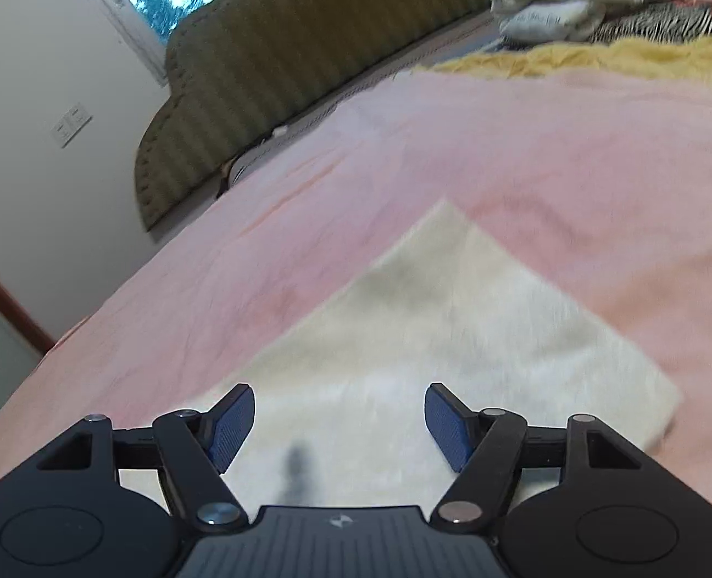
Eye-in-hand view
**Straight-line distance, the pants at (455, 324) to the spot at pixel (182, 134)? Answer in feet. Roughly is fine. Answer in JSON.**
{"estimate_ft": 5}

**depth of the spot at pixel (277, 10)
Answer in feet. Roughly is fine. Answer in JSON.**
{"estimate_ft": 4}

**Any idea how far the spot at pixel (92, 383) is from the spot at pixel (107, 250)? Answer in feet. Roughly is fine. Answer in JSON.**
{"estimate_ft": 4}

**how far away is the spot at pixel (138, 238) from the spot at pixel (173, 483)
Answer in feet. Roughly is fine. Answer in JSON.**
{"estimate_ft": 5}

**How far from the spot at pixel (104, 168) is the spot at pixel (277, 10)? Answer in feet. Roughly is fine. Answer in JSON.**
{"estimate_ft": 3}

